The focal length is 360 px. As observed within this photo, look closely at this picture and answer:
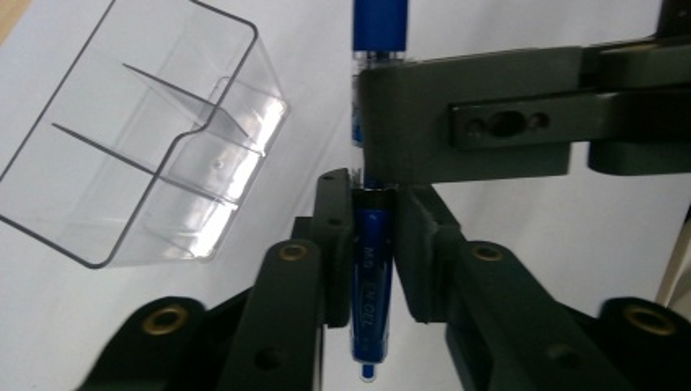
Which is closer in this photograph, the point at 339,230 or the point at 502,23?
the point at 339,230

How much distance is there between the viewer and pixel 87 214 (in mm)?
176

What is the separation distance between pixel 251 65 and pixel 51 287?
8.36 inches

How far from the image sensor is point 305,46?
26.2 centimetres

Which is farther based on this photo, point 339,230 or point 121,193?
point 121,193

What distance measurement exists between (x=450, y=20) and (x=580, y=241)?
181mm

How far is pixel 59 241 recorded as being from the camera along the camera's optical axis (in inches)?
5.64

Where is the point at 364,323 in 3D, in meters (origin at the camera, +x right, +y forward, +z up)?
(0.006, 0.120, -0.043)

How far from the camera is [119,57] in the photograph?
171mm

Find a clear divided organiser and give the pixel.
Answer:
[139, 139]

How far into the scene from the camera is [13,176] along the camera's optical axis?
149 millimetres

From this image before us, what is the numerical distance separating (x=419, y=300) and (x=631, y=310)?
0.04 m

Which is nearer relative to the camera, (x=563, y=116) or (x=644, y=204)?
(x=563, y=116)

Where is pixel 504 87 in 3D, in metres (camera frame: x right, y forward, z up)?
(0.029, 0.064, 0.020)

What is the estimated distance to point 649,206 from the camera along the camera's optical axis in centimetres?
23.4

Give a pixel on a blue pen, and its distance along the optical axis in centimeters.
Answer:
(370, 277), 11.0 centimeters

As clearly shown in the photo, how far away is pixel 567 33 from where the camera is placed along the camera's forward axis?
0.26m

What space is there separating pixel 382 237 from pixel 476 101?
50 millimetres

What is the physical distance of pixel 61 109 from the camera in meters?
0.16
